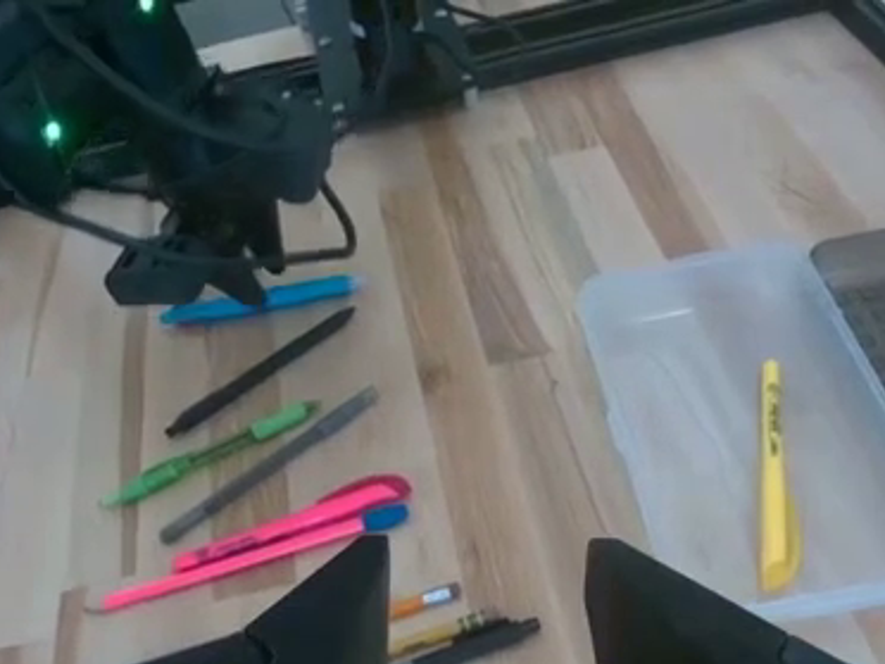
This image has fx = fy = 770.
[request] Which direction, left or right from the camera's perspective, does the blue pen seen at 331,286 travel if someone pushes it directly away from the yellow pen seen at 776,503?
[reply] Left.
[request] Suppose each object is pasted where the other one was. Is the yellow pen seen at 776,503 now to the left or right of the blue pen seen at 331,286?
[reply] Left.
